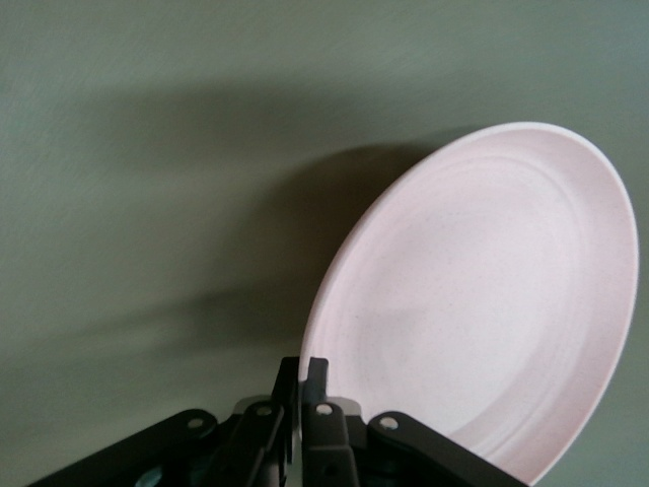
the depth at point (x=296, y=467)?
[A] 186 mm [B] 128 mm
A

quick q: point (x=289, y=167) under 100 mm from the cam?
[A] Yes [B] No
B

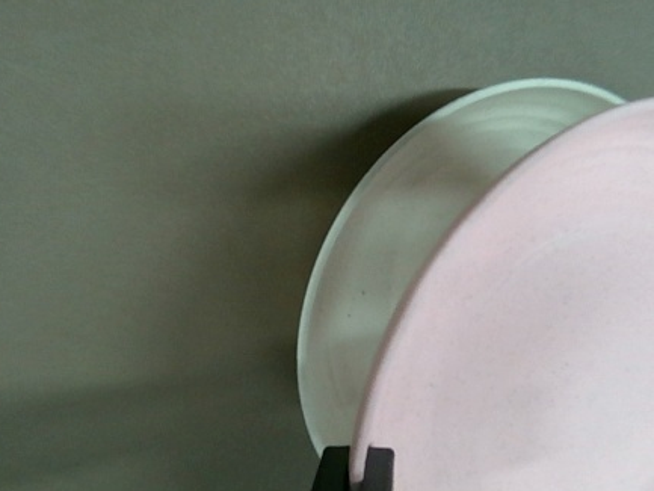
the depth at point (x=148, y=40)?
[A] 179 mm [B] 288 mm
A

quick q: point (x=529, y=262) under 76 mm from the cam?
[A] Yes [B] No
B

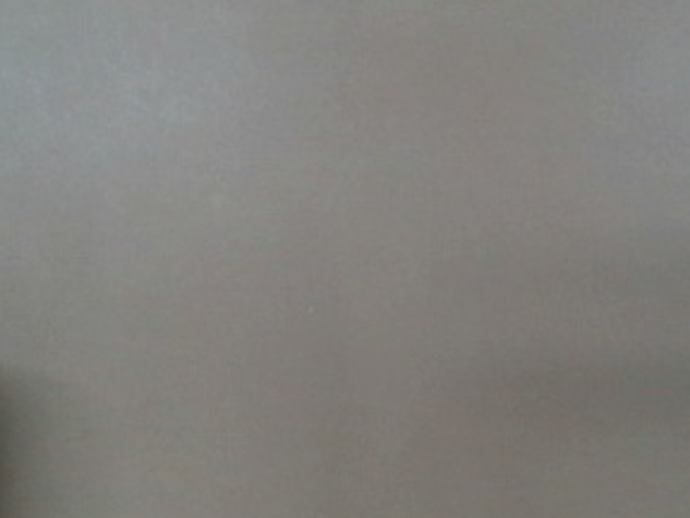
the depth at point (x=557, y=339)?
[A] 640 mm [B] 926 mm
A

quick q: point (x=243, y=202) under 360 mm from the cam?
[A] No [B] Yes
A

